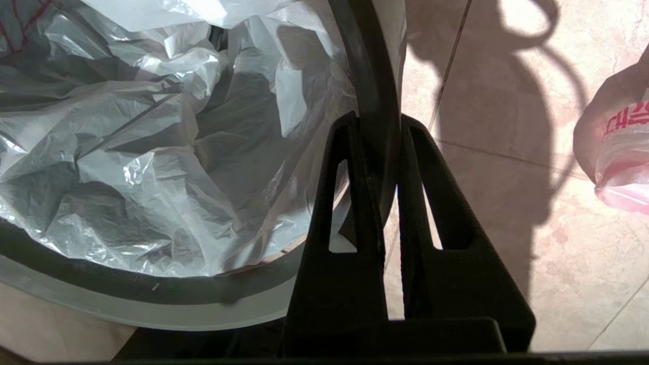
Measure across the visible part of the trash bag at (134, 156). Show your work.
Actual size ≈ 12.2 cm
Edge pixels: (119, 268), (155, 2)
Apparent size = √((155 − 119)² + (268 − 2)²) = 268 px
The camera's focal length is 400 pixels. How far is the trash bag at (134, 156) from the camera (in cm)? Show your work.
Depth = focal length × actual size / apparent size = 400 × 12.2 / 268 = 18.2 cm
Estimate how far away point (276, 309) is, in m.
0.170
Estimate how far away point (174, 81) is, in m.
0.220
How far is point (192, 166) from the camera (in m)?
0.188
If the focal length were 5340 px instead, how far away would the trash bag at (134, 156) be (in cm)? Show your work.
Depth = focal length × actual size / apparent size = 5340 × 12.2 / 268 = 243.1 cm
